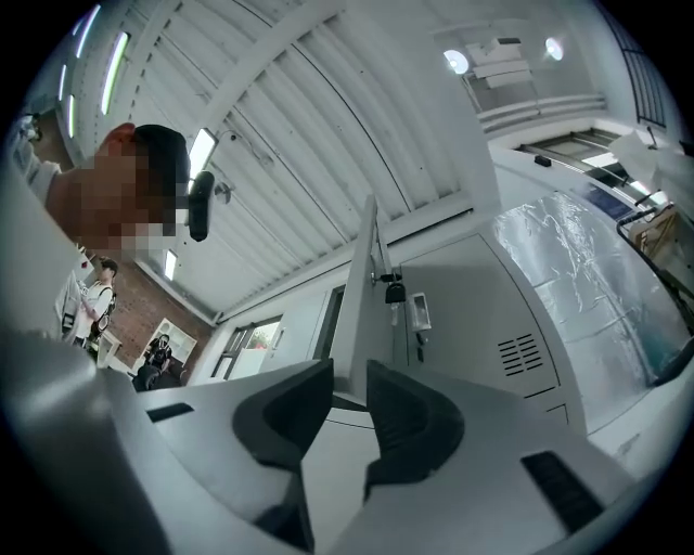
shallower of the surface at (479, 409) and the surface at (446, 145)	the surface at (479, 409)
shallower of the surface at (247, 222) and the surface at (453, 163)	the surface at (453, 163)
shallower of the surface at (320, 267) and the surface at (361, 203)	the surface at (361, 203)
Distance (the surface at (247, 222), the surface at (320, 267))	108 cm
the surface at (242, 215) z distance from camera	170 cm
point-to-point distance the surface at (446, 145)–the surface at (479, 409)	164 cm
